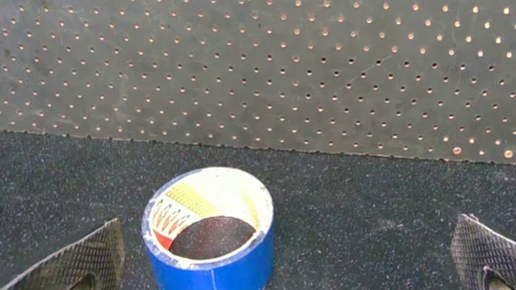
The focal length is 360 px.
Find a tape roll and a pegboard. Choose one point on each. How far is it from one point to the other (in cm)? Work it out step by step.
Tape roll: pixel (207, 225), depth ≈ 29.8 cm
Pegboard: pixel (420, 36), depth ≈ 31.8 cm
Difference across the image ≈ 24.6 cm
Depth difference = 31.8 - 29.8 = 2.0 cm
Distance = sqrt(difference across the image^2 + depth difference^2) = sqrt(24.6^2 + 2.0^2) = 24.7 cm
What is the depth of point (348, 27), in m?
0.322
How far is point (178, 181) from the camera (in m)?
0.261
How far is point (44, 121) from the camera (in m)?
0.411
